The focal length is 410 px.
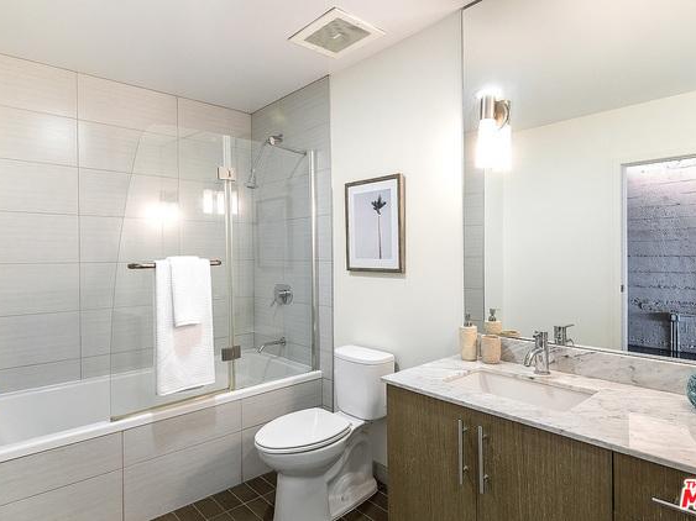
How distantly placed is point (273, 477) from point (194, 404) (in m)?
0.71

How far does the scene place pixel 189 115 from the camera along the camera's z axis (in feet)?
10.2

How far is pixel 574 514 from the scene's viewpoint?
1.16 m

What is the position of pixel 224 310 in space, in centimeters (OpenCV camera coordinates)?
(-71, 29, 234)

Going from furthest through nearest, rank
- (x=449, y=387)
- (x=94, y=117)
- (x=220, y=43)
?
(x=94, y=117), (x=220, y=43), (x=449, y=387)

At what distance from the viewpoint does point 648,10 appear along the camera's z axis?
4.77 ft

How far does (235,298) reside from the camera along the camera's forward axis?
2.40 meters

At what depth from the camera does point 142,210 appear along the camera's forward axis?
215cm

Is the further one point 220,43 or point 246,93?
point 246,93

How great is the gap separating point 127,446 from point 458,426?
1.61 metres

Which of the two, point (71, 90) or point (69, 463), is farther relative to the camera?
point (71, 90)

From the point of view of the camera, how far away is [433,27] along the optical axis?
2.10 meters

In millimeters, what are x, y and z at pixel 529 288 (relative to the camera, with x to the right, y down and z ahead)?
(798, 122, 1817)

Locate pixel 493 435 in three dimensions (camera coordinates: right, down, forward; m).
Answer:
(0.48, 0.57, 1.35)

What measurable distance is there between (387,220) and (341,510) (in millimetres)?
1551

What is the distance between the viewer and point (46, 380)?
2488mm

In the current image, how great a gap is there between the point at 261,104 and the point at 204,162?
1185 millimetres

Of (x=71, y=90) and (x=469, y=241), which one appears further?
(x=71, y=90)

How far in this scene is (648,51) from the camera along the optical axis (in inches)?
57.9

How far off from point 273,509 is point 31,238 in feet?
6.91

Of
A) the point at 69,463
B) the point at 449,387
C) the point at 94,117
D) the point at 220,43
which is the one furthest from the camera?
the point at 94,117

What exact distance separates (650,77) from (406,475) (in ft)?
5.68

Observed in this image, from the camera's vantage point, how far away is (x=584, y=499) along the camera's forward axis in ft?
3.75
